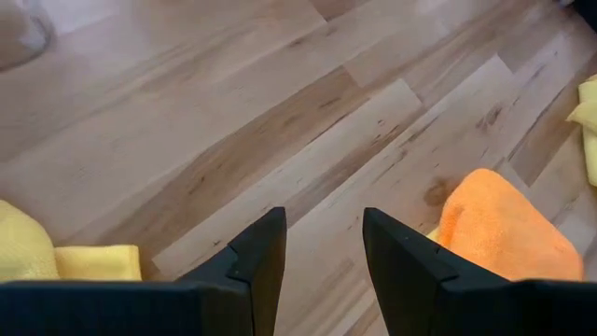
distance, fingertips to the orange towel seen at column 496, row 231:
18.9 cm
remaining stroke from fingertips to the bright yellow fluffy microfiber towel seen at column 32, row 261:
4.3 cm
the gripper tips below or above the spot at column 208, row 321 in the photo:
above
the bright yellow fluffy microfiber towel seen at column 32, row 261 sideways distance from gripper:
left by 16.1 cm
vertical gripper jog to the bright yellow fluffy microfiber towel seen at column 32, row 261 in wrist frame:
down by 5.0 cm
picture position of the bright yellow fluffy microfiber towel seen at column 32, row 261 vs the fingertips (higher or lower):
lower
